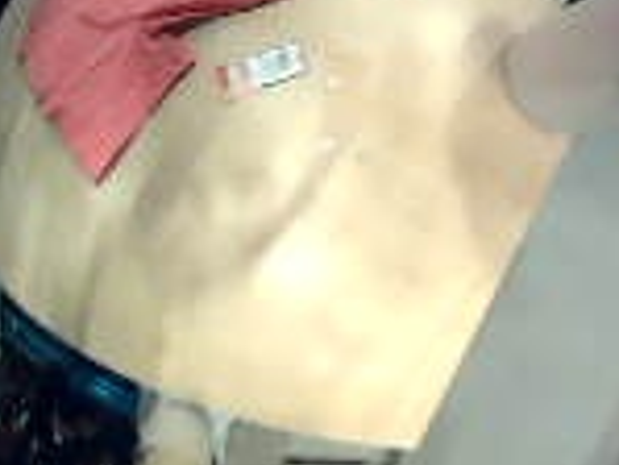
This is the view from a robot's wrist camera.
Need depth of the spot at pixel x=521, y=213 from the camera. Roughly 37.9 cm from the viewpoint.
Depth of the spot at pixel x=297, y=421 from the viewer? The camera is 39.8 cm from the spot at pixel x=297, y=421.
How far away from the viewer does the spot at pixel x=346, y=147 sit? Roughly 36.2 cm.
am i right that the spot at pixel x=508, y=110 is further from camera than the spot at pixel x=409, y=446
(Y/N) N
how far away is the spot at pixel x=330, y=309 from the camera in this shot It's about 38.3 cm away.
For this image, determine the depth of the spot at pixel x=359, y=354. The camera is 39.3 cm from the spot at pixel x=359, y=354.
